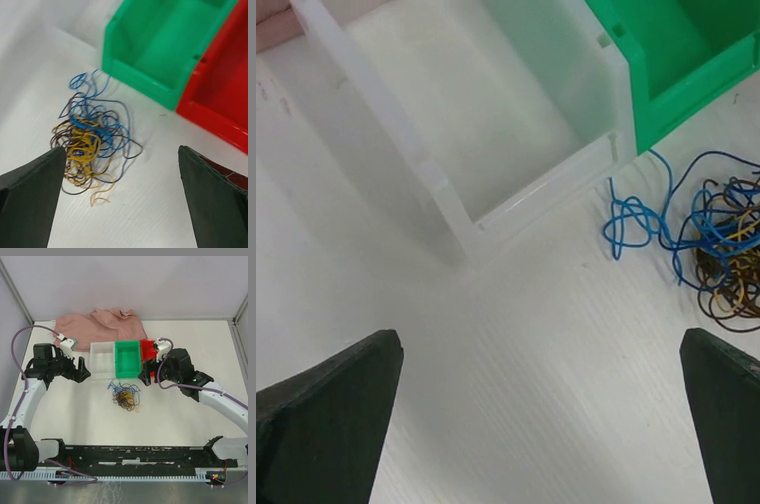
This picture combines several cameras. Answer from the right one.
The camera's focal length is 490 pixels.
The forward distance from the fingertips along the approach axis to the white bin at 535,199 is 12.5 cm.
